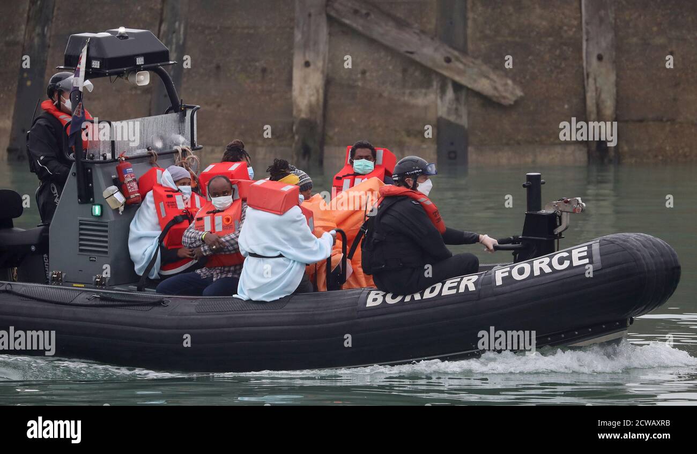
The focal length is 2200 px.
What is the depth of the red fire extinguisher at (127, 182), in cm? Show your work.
Endpoints: (121, 153), (136, 204)
Physical size ~ 35.1 cm
Apparent size = sqrt((136 - 121)**2 + (204 - 153)**2) = 53 px
Distance from the camera = focal length * physical size / apparent size = 2200 * 35.1 / 53 = 1457.0 cm
